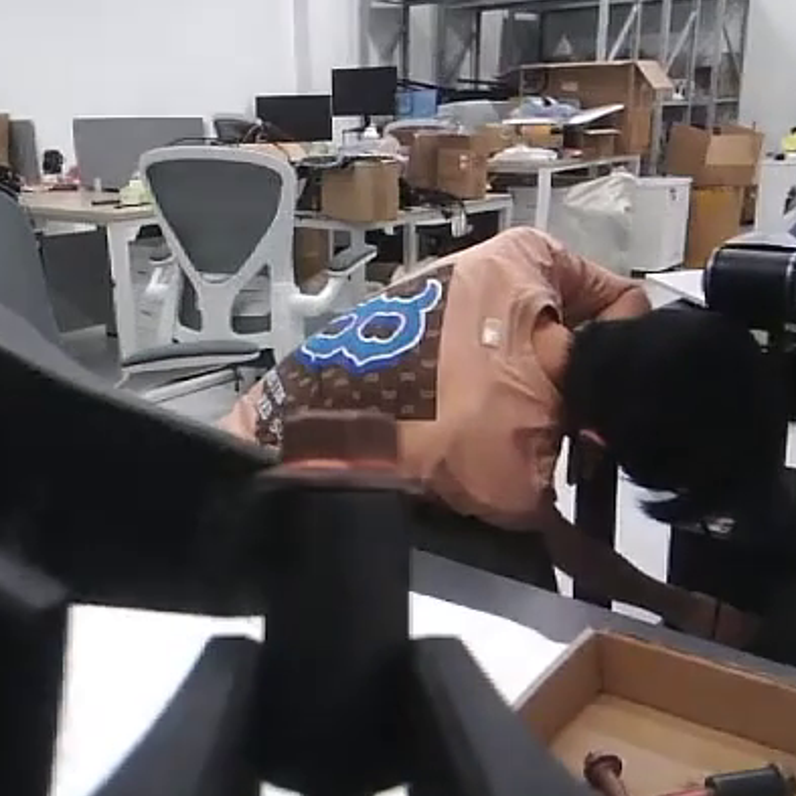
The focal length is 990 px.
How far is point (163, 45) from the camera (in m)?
5.382
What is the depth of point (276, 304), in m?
2.842
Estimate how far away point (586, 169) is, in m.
5.624
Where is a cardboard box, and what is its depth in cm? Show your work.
Pixel: (361, 193)
Endpoints: (323, 191), (398, 191)
Size in the image = 398 - 323 = 75 px
Actual size ≈ 26.9 cm
Depth = focal length * actual size / size in the image = 990 * 26.9 / 75 = 355.1 cm
